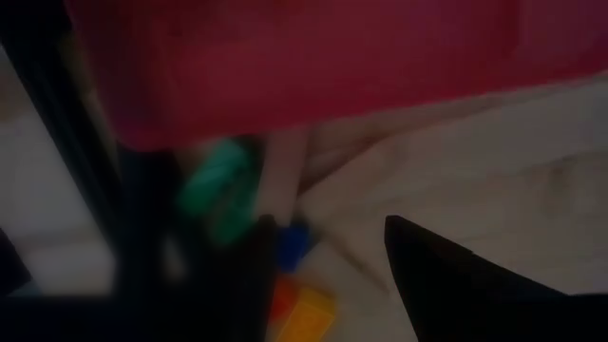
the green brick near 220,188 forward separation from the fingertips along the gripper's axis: 0.105 metres
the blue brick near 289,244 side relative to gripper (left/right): left
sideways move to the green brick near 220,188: 0.071 metres left
